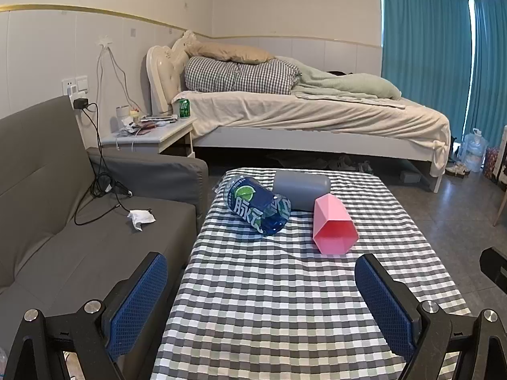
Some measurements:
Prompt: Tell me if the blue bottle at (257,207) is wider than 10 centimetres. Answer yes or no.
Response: no

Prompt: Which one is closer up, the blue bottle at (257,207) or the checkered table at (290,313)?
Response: Looking at the blue bottle at (257,207) and the checkered table at (290,313), what sits nearer the lens is the checkered table.

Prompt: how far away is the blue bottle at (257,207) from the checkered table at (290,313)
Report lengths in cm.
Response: The blue bottle at (257,207) lies at a distance from the checkered table at (290,313) of about 16.5 centimetres.

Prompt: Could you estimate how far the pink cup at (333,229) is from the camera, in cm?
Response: The pink cup at (333,229) appears at a camera distance of 33.6 centimetres.

